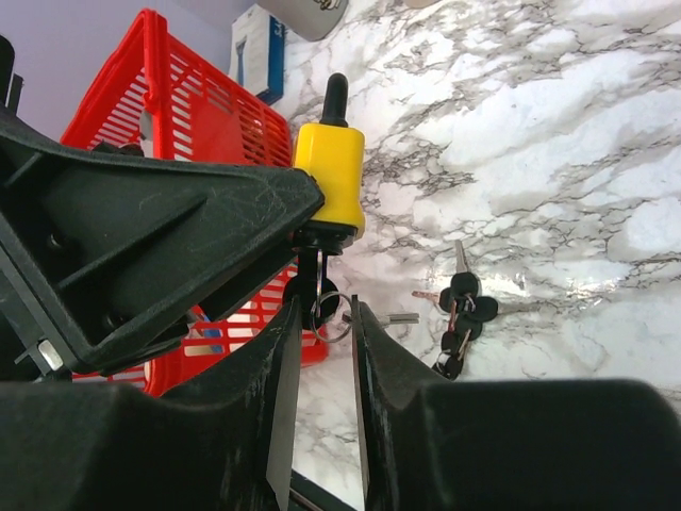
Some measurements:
Give me the direct distance from the surface at [197, 292] to the surface at [80, 93].
28.6 inches.
Give me the range from the camera to the surface at [146, 36].
18.0 inches.
Next: depth of the surface at [478, 18] minus depth of the surface at [142, 194].
13.1 inches.
How far back from the lens is the surface at [197, 292]?
4.8 inches.
The surface at [146, 36] to the surface at [427, 170], how far?
13.6 inches.
Find the real distance, not the image one, between the surface at [142, 194] and the surface at [478, 18].
18.4 inches.
